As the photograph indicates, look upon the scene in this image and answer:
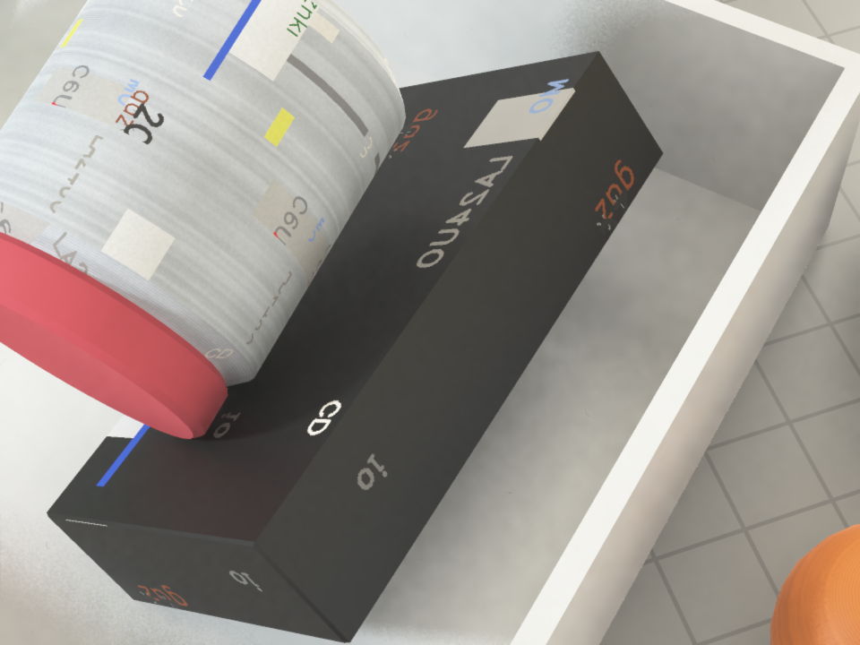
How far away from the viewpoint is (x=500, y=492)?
0.451m

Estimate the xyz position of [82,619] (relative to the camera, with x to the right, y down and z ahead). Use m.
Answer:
(-0.094, 0.080, 0.432)

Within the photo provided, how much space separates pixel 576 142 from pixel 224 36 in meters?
0.106

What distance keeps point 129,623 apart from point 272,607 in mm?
72

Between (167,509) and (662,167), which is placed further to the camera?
(662,167)

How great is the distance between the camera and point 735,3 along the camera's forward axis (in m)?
0.561

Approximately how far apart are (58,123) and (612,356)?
0.613 ft

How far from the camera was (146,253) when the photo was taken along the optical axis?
0.352m

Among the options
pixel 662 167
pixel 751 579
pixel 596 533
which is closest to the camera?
pixel 596 533

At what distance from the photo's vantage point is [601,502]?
0.367m

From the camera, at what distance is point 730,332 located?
40.5cm

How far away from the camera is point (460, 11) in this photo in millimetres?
507

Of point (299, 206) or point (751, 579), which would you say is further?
point (751, 579)

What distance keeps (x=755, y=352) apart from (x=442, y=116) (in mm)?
115

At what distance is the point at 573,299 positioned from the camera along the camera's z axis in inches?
19.18

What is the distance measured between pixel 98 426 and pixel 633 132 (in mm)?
176

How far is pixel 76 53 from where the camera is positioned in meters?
0.372

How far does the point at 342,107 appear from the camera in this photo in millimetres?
377

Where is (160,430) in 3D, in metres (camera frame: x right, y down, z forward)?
(-0.069, 0.028, 0.408)

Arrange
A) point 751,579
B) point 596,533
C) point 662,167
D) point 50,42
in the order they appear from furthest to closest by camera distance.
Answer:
point 50,42 > point 662,167 > point 751,579 > point 596,533

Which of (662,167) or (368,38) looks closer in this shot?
(368,38)

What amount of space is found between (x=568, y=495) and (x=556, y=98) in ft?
0.365

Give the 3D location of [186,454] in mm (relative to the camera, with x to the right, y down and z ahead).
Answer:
(-60, 33, 397)
